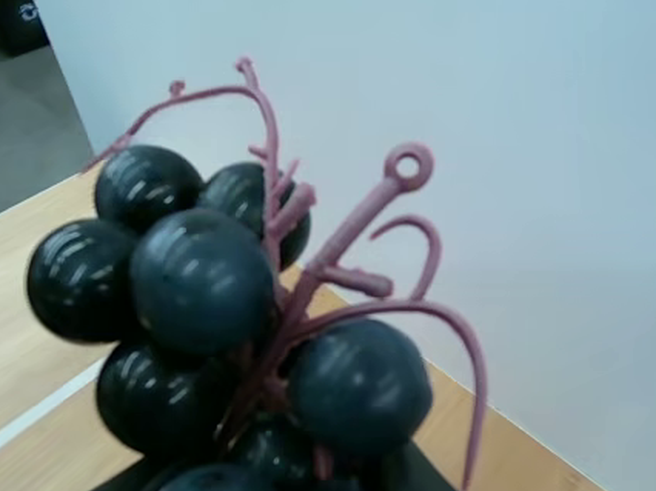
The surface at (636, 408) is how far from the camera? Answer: approximately 35.5 cm
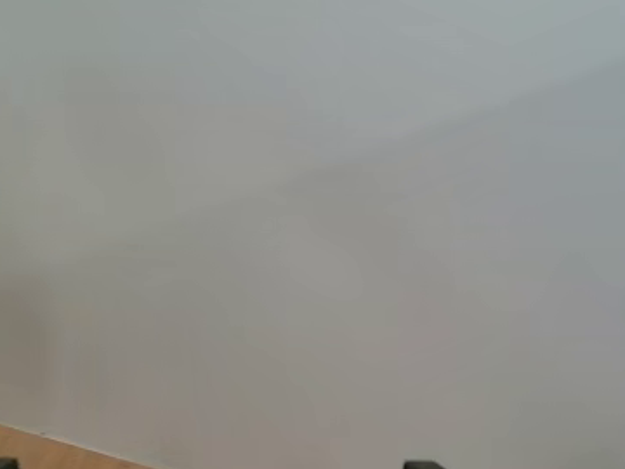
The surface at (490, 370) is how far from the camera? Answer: approximately 44.0 cm
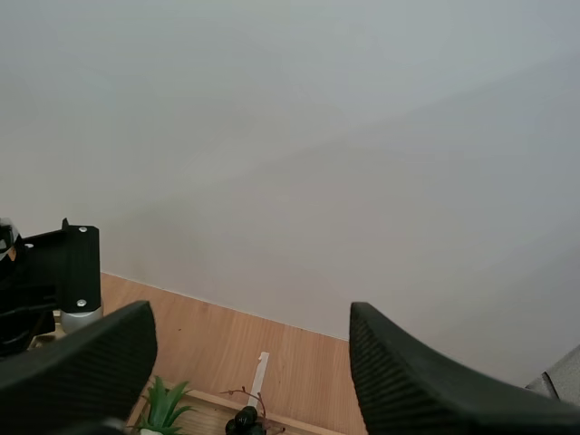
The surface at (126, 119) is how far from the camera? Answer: approximately 39.2 cm
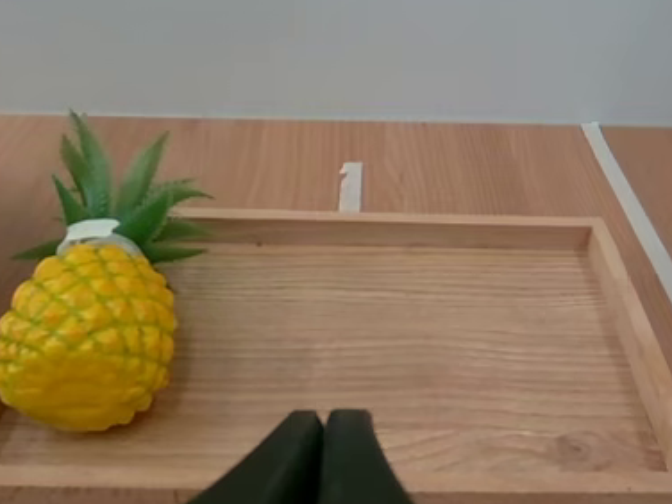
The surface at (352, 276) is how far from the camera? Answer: approximately 33.0 cm
